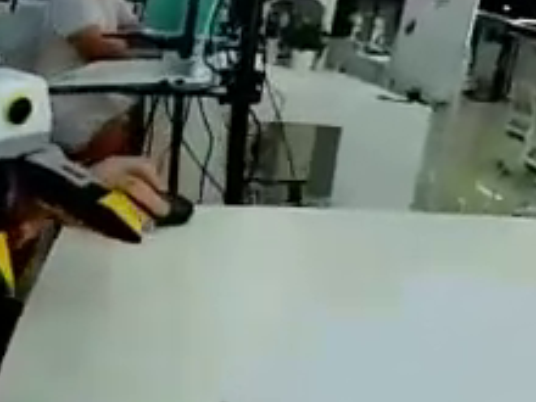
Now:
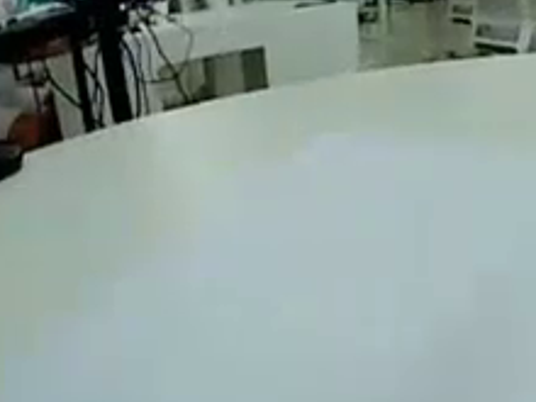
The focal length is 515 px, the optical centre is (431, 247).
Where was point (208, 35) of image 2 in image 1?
[295, 102]
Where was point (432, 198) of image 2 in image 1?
[493, 339]
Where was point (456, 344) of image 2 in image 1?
out of view
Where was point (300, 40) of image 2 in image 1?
[376, 133]
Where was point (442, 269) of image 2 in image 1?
[496, 383]
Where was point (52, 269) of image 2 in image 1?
[257, 323]
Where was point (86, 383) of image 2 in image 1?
[310, 401]
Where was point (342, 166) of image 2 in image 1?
[440, 302]
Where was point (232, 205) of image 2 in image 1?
[374, 313]
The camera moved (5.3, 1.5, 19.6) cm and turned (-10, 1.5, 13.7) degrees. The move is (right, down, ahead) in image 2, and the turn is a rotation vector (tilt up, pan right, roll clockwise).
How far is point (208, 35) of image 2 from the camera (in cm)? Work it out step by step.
Same point in image 1: (295, 102)
Lens distortion: too large to triangulate
Depth by eye ≈ 167.1 cm
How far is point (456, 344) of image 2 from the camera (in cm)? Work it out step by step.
Same point in image 1: out of view, so can't triangulate
Depth by eye ≈ 17.4 cm
